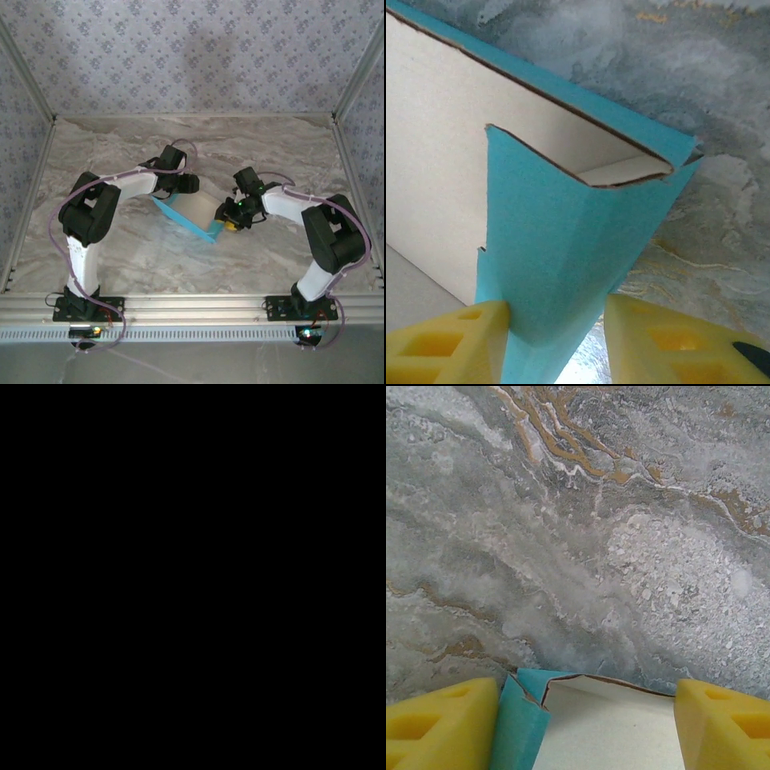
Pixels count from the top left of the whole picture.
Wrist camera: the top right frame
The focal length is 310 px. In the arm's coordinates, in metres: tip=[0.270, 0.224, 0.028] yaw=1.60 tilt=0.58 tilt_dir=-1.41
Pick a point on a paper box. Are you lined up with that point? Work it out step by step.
Paper box: pixel (558, 240)
Going straight down, the gripper lands at: (555, 310)
Error right in the picture ~ 0.007 m
Error up in the picture ~ 0.036 m
Picture right, in the arm's axes = (cos(yaw), sin(yaw)) = (cos(1.60), sin(1.60)) = (-0.029, 1.000)
Picture up, in the arm's axes = (-sin(yaw), cos(yaw)) = (-1.000, -0.029)
Move = error right * picture right + error up * picture up = 0.007 * (-0.029, 1.000) + 0.036 * (-1.000, -0.029) = (-0.036, 0.006) m
Goal = tip + move = (0.270, 0.224) + (-0.036, 0.006) = (0.234, 0.230) m
Distance to move = sqrt((-0.036)**2 + 0.006**2) = 0.036 m
Lined up (within 0.02 m)? 0.036 >= 0.02, so no
